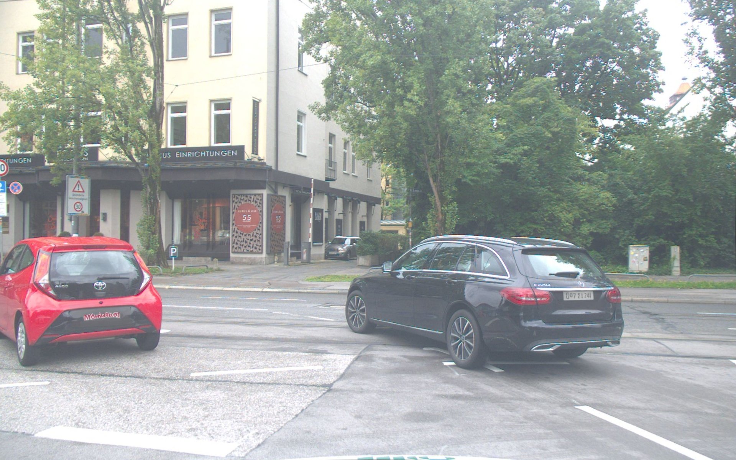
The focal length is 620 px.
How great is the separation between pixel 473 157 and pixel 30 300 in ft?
67.5

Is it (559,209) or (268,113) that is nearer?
(559,209)

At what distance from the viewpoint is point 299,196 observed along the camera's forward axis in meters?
34.0

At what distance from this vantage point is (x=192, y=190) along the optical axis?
31.4 meters

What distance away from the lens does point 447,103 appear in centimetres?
1971

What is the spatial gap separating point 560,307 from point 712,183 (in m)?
21.2

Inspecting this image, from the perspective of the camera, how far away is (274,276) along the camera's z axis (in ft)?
77.2

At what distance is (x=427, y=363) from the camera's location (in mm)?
7273

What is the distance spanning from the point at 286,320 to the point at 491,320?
516 centimetres

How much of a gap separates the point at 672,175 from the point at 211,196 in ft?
70.0

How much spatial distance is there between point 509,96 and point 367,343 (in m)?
28.0

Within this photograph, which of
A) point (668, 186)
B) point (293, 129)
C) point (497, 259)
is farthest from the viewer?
point (293, 129)

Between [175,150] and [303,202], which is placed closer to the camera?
[175,150]

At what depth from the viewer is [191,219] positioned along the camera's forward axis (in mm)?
39394

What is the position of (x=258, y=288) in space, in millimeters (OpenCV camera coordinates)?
(-3589, 1838, 19322)

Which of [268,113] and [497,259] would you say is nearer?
[497,259]

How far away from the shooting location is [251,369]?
23.2 ft

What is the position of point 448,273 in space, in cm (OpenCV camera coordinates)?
(92, 56, 767)

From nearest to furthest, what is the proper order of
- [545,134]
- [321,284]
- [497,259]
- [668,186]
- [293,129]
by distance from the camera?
[497,259] < [321,284] < [668,186] < [545,134] < [293,129]

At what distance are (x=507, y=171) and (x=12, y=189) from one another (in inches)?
753

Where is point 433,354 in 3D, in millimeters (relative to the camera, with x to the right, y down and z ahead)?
(762, 1572, 7963)

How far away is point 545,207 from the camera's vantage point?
25839 mm

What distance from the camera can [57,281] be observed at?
23.4 feet
